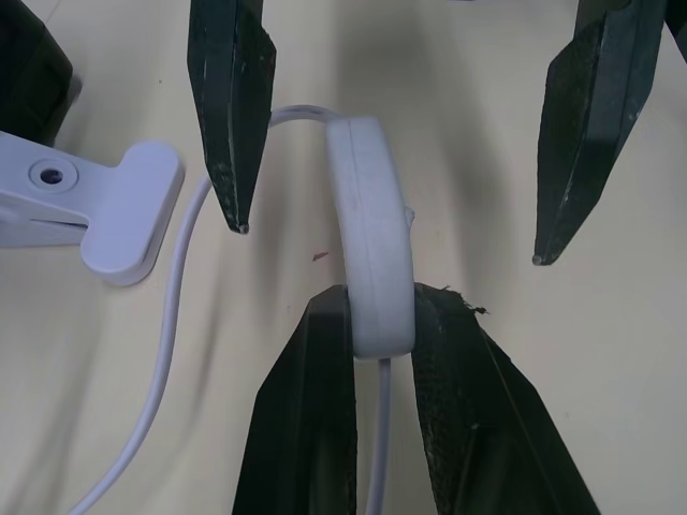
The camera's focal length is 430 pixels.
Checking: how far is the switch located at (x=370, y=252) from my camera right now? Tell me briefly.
Around 3.3 inches.
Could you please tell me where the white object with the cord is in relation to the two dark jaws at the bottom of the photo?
Between the two jaws
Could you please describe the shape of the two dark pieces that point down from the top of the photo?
They are long and angular, tapering to narrow points at their lower ends.
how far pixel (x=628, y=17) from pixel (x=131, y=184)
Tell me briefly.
The distance is about 7.2 inches.
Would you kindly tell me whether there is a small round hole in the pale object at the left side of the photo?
Yes, there is
